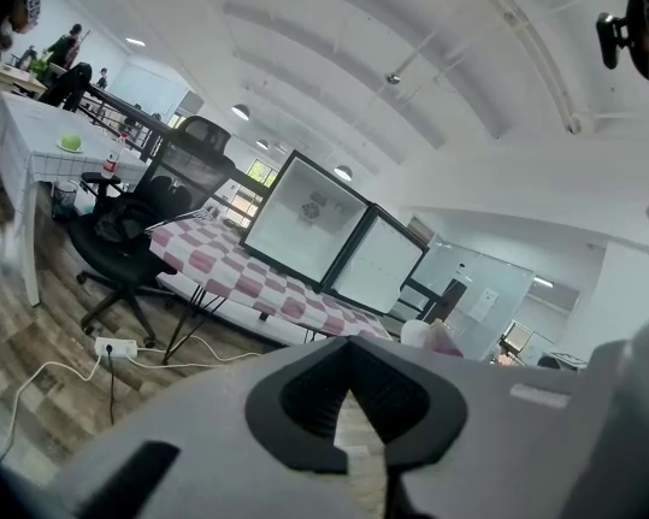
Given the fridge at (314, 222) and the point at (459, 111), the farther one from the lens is the point at (459, 111).
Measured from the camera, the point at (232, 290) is 2.0 ft away.
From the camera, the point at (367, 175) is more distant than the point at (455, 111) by 9.4 ft.
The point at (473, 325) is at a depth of 9.2 ft.
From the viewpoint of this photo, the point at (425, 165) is 10.4 ft away.
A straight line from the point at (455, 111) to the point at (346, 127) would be 8.2 ft long.
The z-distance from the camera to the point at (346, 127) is 12.0 ft.
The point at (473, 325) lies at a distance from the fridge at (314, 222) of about 12.4 ft.
